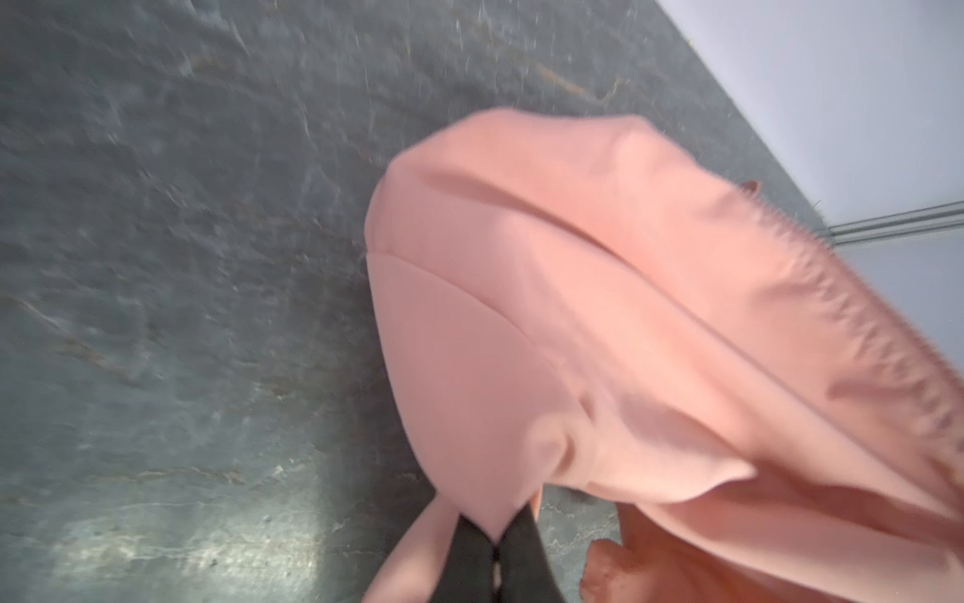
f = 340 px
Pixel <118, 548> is 0.0 cm above the floor.
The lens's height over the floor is 21.2 cm.
